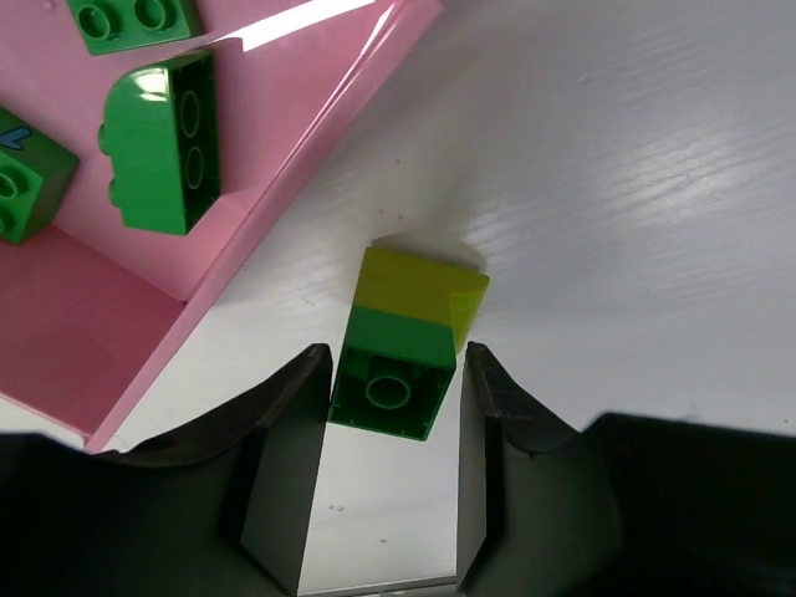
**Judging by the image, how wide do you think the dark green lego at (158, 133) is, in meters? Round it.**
0.03 meters or so.

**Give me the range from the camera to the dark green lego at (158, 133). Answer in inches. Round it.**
About 5 inches from the camera.

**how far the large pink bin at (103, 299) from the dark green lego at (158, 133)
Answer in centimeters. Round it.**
I'd say 7 centimeters.

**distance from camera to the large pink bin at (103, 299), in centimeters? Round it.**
I'd estimate 17 centimeters.

